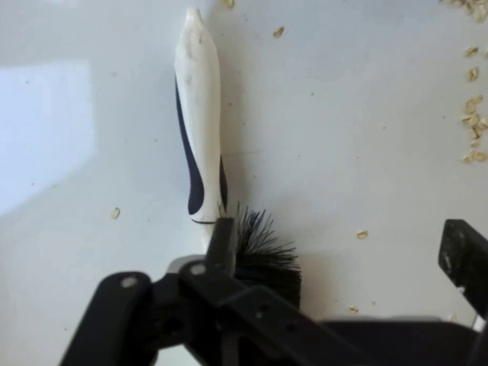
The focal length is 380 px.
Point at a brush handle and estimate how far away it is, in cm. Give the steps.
Position in the image: (196, 61)
Opposite edges: (179, 123), (219, 120)
Apparent size = √((219 - 179)² + (123 - 120)²) = 40 px
Actual size ≈ 2.4 cm
Depth = focal length · actual size / apparent size = 380 · 2.4 / 40 = 22.8 cm
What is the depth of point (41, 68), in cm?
23.9
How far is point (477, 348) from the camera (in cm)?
7.5
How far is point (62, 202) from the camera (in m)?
0.269
